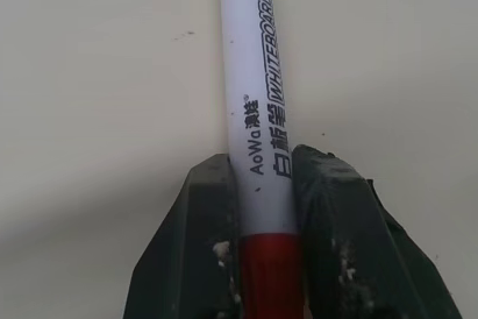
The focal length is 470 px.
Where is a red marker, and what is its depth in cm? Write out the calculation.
Pixel: (256, 103)
Edges: (231, 159), (290, 154)
Apparent span = sqrt((290 - 231)^2 + (159 - 154)^2) = 59 px
True span ≈ 1.2 cm
Distance = focal length * true span / apparent span = 470 * 1.2 / 59 = 9.6 cm
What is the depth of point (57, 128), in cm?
11.2
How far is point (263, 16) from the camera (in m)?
0.11
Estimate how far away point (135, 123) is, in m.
0.11
